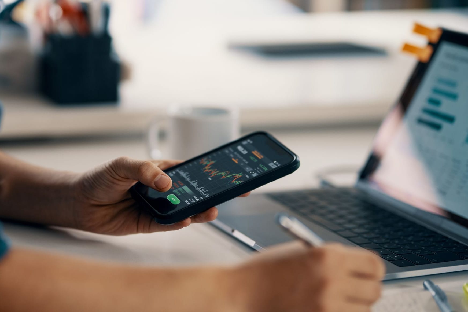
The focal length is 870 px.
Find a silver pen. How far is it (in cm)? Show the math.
Location: (298, 230)
Endpoints: (276, 215), (321, 245)
Size in pixels = sqrt((321 - 276)^2 + (245 - 215)^2) = 54 px
Real size ≈ 4.0 cm
Distance = focal length * real size / size in pixels = 870 * 4.0 / 54 = 64.4 cm
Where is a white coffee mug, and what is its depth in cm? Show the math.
Location: (193, 131)
Endpoints: (148, 142), (238, 119)
Size in pixels = sqrt((238 - 148)^2 + (142 - 119)^2) = 93 px
Real size ≈ 10.3 cm
Distance = focal length * real size / size in pixels = 870 * 10.3 / 93 = 96.4 cm
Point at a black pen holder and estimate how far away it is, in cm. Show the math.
Location: (80, 70)
Endpoints: (41, 63), (119, 76)
Size in pixels = sqrt((119 - 41)^2 + (76 - 63)^2) = 79 px
Real size ≈ 11.0 cm
Distance = focal length * real size / size in pixels = 870 * 11.0 / 79 = 121.1 cm
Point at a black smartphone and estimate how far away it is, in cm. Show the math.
Location: (217, 177)
Endpoints: (143, 206), (288, 149)
Size in pixels = sqrt((288 - 143)^2 + (206 - 149)^2) = 156 px
Real size ≈ 14.7 cm
Distance = focal length * real size / size in pixels = 870 * 14.7 / 156 = 82.0 cm
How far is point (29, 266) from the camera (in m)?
0.64
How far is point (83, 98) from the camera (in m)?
1.22
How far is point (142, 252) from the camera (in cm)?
81.8
